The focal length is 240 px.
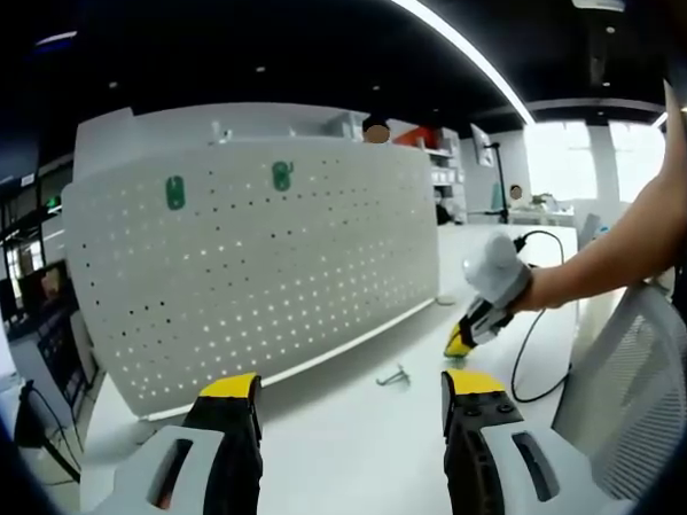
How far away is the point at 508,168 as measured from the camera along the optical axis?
421.4 cm

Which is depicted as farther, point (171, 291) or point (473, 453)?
point (171, 291)

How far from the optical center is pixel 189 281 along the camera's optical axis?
0.912ft

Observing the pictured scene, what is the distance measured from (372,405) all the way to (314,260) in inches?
9.21

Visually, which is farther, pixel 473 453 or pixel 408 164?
pixel 408 164

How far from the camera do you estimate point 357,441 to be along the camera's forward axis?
0.749 feet

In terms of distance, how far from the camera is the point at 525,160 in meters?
3.86

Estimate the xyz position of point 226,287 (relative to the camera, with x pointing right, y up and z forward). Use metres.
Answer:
(-0.162, -0.041, 0.309)

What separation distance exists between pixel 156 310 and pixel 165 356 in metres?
0.07

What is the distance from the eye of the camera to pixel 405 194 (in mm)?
491

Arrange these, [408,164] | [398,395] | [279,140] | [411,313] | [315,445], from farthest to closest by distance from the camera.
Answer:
[411,313], [408,164], [279,140], [398,395], [315,445]

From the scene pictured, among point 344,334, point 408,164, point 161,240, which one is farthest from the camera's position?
point 408,164

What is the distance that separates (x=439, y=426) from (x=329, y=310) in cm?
25.7

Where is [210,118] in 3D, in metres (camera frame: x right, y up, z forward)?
(-1.558, 1.620, 2.200)

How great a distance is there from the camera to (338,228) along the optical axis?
1.327 ft

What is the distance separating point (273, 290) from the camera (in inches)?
13.75

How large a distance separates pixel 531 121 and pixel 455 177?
7.834ft

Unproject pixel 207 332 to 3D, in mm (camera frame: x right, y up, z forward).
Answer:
(-193, -104, 295)

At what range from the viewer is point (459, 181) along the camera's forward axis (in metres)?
4.25

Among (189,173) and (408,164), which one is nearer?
(189,173)

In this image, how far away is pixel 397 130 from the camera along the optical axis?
379.3 centimetres

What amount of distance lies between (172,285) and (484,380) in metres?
0.34
